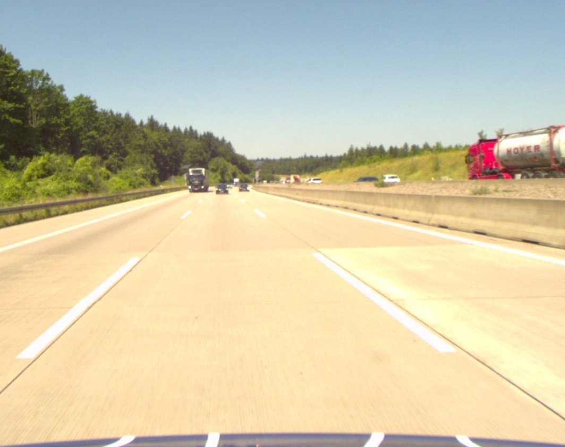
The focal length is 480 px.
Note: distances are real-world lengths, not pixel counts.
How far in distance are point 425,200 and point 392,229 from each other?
8.22 feet

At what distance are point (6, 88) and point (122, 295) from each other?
56448mm

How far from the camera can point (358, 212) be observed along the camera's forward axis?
23.8m

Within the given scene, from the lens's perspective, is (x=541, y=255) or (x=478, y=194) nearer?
(x=541, y=255)

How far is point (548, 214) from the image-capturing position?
11530 millimetres

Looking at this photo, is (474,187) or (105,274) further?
(474,187)

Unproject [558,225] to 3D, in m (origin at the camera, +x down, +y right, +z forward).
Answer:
(0.00, 5.71, 11.26)

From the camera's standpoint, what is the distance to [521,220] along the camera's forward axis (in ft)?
40.9

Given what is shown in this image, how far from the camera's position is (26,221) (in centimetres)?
2009

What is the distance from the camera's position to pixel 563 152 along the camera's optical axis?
32150 mm

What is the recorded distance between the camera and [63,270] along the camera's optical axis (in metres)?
9.36

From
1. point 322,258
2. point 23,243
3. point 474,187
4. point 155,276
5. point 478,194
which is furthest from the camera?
point 474,187

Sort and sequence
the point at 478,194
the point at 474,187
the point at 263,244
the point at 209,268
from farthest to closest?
the point at 474,187
the point at 478,194
the point at 263,244
the point at 209,268

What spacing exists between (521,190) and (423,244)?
20.3 ft

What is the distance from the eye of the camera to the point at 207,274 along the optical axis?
888 centimetres

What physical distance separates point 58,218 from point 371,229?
1628 cm

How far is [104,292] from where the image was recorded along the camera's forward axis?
25.0ft

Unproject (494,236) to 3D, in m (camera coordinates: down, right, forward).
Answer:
(0.29, 5.22, 13.26)

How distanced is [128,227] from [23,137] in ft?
151

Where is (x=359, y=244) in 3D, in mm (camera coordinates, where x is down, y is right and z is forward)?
(496, 1746, 12296)

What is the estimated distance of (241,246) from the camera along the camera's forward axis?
1232cm

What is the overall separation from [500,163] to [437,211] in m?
25.5

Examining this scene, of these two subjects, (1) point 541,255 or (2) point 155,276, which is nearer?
(2) point 155,276
